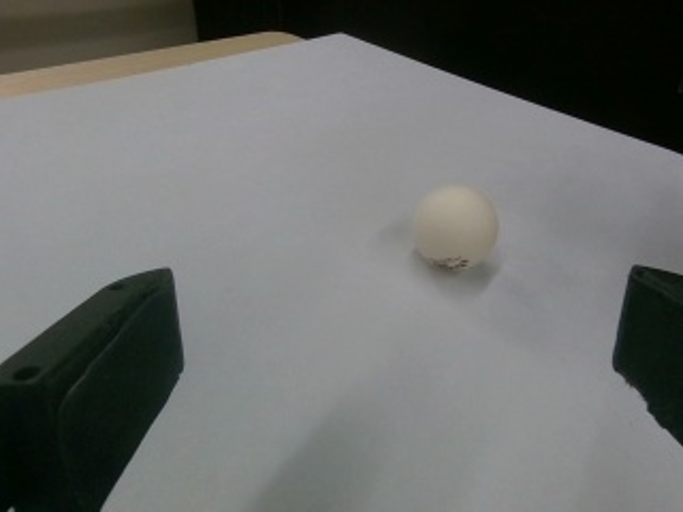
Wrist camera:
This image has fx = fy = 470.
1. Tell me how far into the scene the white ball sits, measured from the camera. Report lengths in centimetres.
about 20.5cm
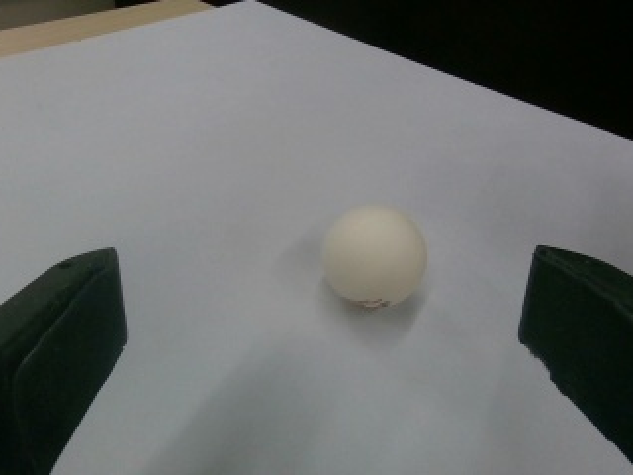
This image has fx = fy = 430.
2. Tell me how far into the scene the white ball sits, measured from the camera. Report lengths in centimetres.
about 15.3cm
